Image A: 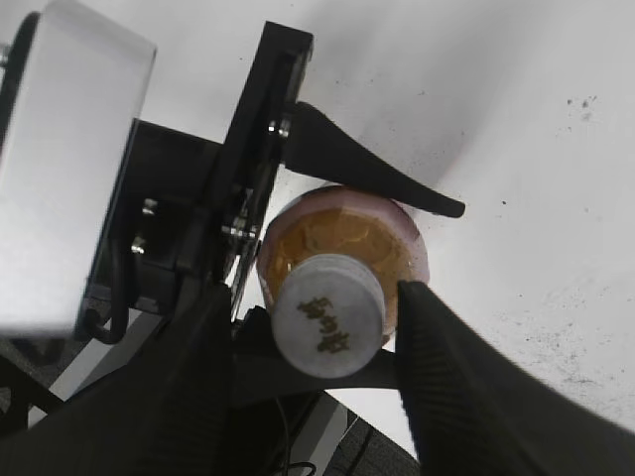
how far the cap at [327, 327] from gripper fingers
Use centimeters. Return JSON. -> {"answer_cm": 0.5}
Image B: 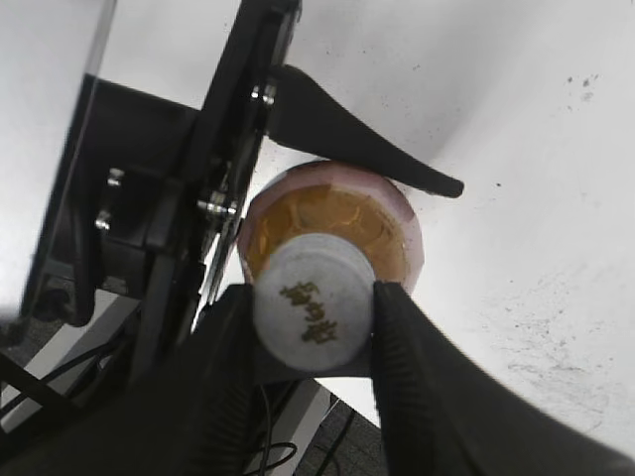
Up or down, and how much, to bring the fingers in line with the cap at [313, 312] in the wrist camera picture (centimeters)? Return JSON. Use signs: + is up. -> {"up_cm": 1.1}
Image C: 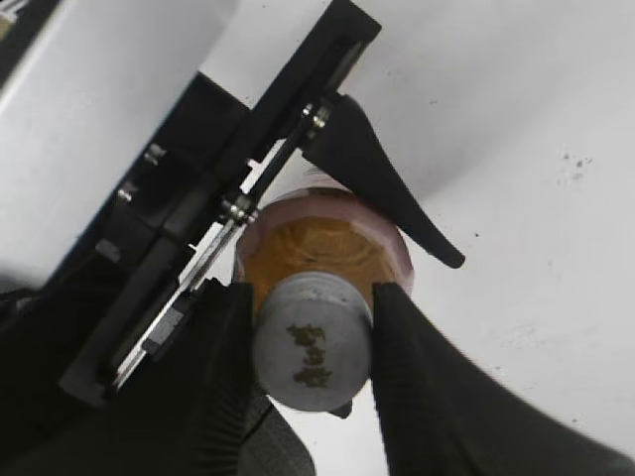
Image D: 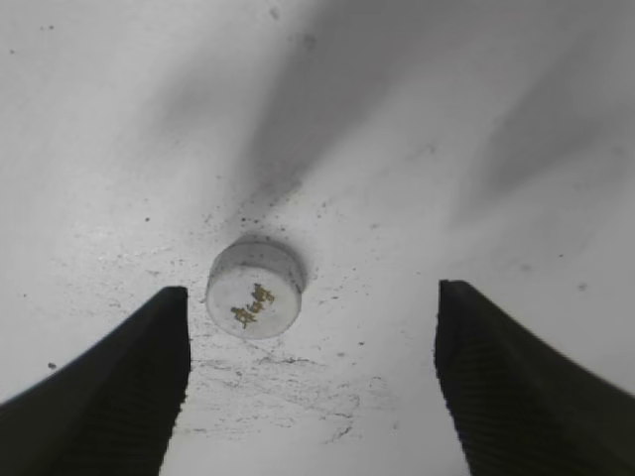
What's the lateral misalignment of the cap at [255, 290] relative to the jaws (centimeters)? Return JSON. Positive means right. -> {"right_cm": -1.7}
